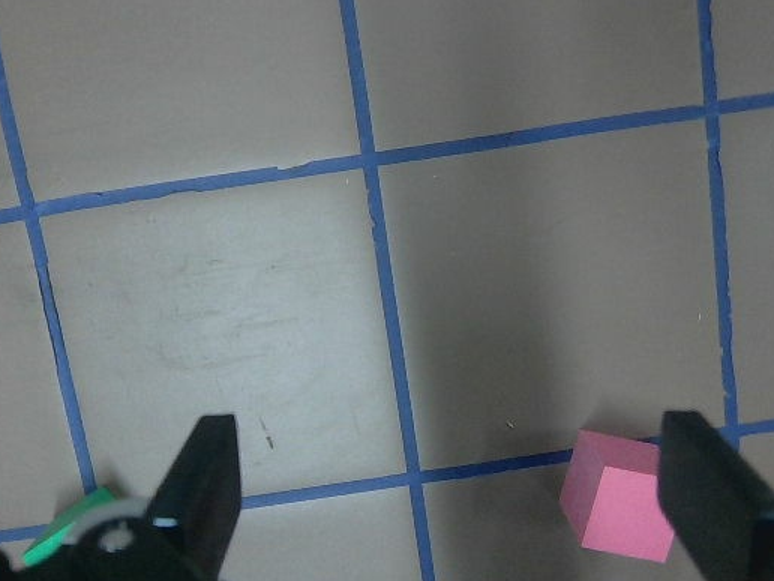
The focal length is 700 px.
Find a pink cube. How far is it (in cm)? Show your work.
Position in the image: (618, 500)
Edge pixels: (610, 552), (632, 439)
Span in the image = √((632 − 610)² + (552 − 439)²) = 115 px
Real span ≈ 8.0 cm
Depth = focal length × real span ÷ span in the image = 700 × 8.0 ÷ 115 = 48.7 cm
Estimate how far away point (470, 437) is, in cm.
51.5
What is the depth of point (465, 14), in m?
0.468
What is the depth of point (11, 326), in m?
0.494
